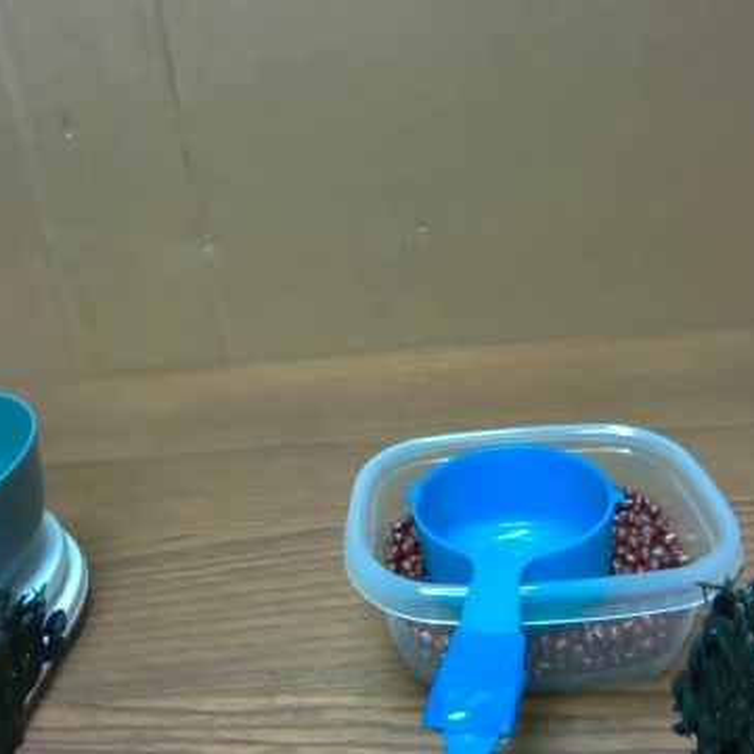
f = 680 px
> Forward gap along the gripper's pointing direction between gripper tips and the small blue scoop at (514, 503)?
8.3 inches
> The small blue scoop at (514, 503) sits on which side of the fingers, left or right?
right
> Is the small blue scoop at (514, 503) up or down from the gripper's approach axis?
down
